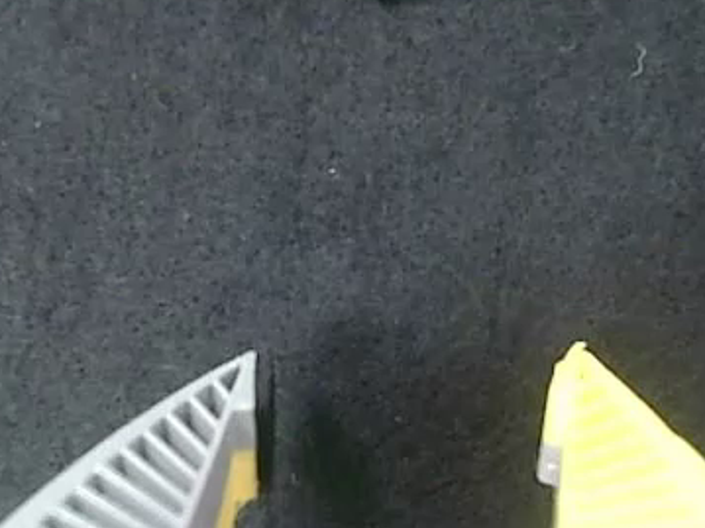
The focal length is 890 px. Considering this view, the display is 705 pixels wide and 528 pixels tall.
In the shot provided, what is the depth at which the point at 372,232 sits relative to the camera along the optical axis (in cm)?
13.2

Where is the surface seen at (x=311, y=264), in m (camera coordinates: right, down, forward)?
(-0.006, 0.000, 0.133)

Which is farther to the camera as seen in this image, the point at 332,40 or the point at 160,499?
the point at 332,40

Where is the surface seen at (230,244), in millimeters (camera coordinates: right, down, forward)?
(-18, -3, 134)

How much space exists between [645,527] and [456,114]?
6.3cm

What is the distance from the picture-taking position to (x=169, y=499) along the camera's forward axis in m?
0.095

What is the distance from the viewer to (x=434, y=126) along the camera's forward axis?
5.21 inches

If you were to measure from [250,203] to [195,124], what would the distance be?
0.015 meters

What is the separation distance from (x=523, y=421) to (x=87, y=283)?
0.068 meters

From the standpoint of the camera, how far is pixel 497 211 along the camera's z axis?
13.1 centimetres

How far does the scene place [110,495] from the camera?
3.73 inches

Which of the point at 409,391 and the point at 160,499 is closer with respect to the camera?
the point at 160,499

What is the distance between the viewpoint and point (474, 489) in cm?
13.0

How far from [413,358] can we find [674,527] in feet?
0.150

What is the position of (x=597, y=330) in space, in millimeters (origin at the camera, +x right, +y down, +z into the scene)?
(35, 9, 130)

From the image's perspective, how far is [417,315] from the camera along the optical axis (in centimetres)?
13.1

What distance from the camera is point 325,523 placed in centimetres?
13.1

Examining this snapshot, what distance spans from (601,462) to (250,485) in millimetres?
42

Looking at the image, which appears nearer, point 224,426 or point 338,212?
point 224,426

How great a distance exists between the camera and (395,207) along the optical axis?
0.434ft
